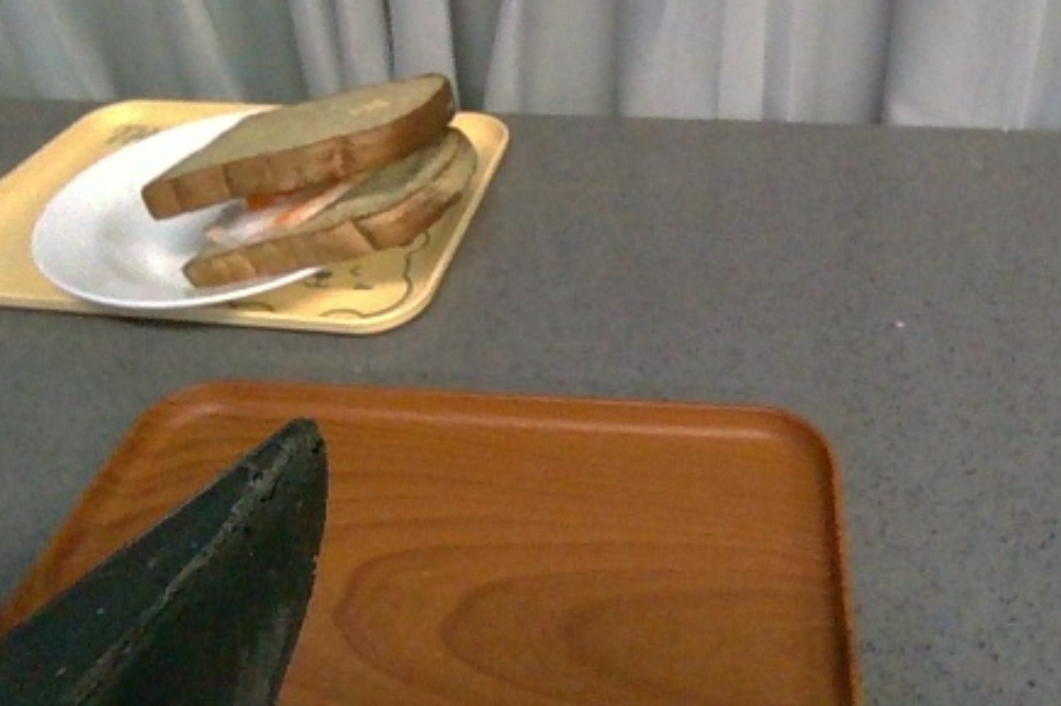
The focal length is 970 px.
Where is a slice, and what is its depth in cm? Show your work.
Pixel: (407, 195)
Edges: (220, 286), (474, 163)
Apparent size = sqrt((474 - 220)^2 + (286 - 163)^2) = 282 px
Real size: about 14.1 cm
Depth = focal length * real size / apparent size = 970 * 14.1 / 282 = 48.5 cm
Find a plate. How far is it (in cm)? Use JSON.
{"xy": [98, 244], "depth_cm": 53.7}
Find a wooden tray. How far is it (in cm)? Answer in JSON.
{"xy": [580, 600], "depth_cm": 36.0}
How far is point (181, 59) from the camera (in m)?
0.71
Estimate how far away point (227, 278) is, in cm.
47.9
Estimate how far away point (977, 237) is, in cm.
55.9
